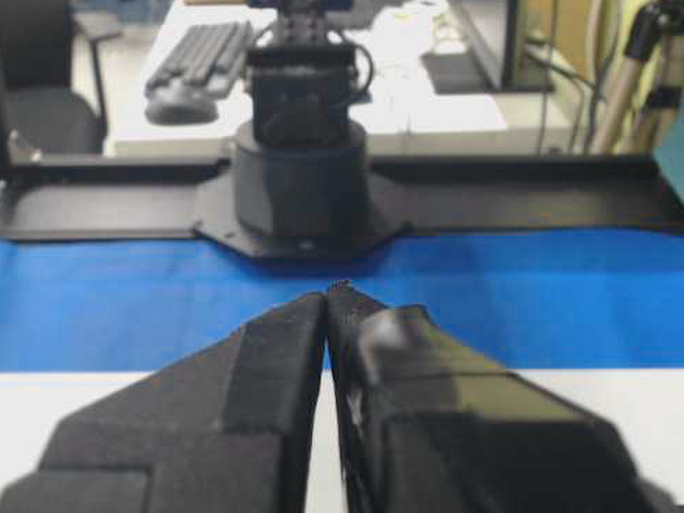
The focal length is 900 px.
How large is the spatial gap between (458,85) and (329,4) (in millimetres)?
685

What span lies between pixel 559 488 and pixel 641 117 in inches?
45.33

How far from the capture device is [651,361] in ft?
2.183

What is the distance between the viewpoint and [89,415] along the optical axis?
8.9 cm

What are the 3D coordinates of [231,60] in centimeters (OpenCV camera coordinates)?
(-17.7, -31.2, 144.0)

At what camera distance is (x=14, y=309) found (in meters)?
0.699

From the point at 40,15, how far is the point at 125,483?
2.072 metres

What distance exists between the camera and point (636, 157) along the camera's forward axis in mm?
982

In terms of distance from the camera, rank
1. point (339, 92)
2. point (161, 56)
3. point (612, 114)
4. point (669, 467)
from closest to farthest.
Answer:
point (669, 467) → point (339, 92) → point (612, 114) → point (161, 56)

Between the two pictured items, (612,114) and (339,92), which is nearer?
(339,92)

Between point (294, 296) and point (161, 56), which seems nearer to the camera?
point (294, 296)

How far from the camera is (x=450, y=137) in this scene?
47.50 inches

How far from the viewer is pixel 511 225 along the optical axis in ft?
2.797

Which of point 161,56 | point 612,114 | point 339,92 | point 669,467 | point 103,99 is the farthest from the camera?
point 103,99

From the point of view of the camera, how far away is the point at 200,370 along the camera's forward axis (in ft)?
0.343

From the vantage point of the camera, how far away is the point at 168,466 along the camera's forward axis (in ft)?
0.261

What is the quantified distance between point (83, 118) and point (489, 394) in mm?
1863

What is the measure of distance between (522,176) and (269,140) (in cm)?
31.0

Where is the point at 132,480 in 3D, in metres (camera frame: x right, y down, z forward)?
(-0.018, 0.020, 0.078)

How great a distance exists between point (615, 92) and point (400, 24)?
620 millimetres

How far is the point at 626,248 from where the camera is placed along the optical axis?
82.2cm

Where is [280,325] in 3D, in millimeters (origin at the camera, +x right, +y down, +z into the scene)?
(-9, 10, 127)
